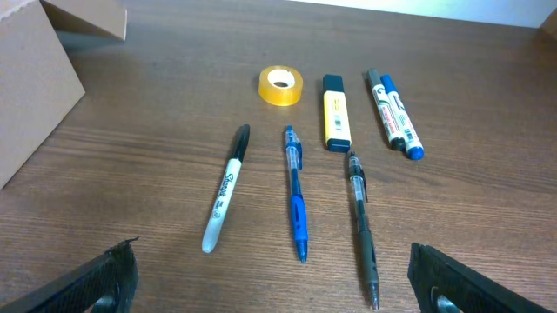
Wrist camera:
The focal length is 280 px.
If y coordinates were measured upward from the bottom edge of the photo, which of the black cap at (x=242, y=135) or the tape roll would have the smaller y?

the black cap

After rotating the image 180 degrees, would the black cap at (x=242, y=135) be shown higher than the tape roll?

yes

